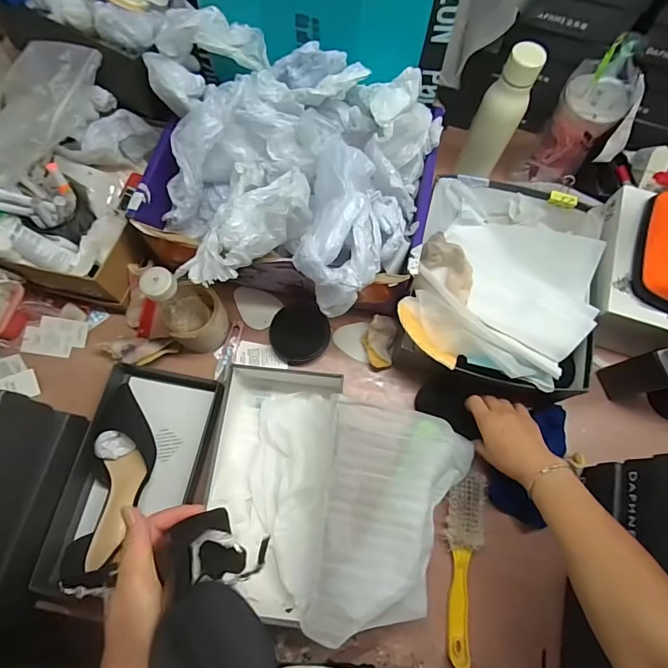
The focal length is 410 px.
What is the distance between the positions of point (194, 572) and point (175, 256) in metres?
0.462

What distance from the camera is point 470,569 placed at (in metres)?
0.545

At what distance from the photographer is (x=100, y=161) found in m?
0.668

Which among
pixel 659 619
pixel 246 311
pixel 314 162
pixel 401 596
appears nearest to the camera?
pixel 659 619

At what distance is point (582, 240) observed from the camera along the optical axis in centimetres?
62.3

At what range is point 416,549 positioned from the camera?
472mm

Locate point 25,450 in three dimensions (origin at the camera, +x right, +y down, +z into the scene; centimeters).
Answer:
(-35.9, 13.6, 48.1)

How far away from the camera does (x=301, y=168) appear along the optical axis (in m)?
0.539

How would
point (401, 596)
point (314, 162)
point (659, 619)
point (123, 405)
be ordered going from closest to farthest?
1. point (659, 619)
2. point (401, 596)
3. point (314, 162)
4. point (123, 405)

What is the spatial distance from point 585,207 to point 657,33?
0.314 metres

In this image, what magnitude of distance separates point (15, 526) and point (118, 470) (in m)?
0.120

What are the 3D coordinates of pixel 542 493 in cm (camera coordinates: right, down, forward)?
(22.7, 17.4, 45.0)

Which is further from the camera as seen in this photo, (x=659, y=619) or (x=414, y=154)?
(x=414, y=154)

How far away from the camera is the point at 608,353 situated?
0.659 m

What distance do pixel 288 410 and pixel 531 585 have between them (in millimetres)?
387

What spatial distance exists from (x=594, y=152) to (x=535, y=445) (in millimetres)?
448

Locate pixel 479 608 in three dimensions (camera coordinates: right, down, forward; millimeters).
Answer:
(187, 352, 530)

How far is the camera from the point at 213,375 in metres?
0.640

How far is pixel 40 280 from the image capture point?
24.94 inches

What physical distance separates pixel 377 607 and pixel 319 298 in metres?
0.363

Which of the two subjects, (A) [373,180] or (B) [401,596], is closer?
(B) [401,596]

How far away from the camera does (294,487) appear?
55.9 centimetres

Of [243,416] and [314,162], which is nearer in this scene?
[314,162]
